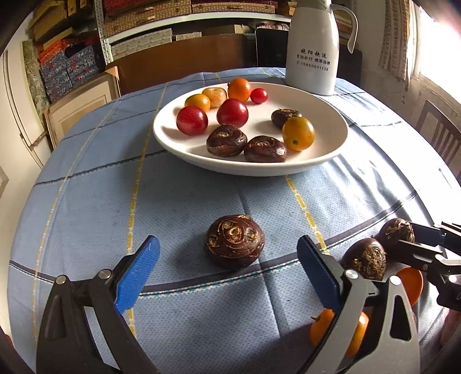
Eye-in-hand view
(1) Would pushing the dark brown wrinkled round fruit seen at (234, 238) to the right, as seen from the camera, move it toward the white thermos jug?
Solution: yes
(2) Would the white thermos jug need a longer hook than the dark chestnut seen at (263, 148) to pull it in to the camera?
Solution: yes
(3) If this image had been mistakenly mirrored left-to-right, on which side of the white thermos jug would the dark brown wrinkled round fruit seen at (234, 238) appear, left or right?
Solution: right
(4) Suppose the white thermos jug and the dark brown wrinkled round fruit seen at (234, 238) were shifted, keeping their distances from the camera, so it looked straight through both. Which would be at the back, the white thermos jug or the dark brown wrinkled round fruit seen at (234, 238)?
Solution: the white thermos jug
